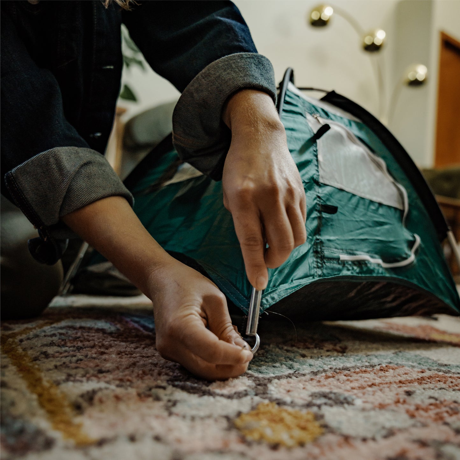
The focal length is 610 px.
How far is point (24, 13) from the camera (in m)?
0.696
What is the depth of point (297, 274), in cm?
65.3
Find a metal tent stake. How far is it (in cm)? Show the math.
Position in the image: (254, 317)
Opposite edges: (253, 353), (255, 288)
Apparent size = √((255 - 253)² + (353 - 288)²) = 65 px
Real size ≈ 6.1 cm
Depth = focal length × real size / apparent size = 610 × 6.1 / 65 = 57.2 cm
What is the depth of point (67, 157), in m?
0.610
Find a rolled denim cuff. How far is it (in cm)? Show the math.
Position in the image: (62, 184)
Opposite edges: (10, 194), (115, 174)
Apparent size = √((115 - 10)² + (194 - 174)²) = 107 px
Real size ≈ 10.6 cm
Depth = focal length × real size / apparent size = 610 × 10.6 / 107 = 60.4 cm
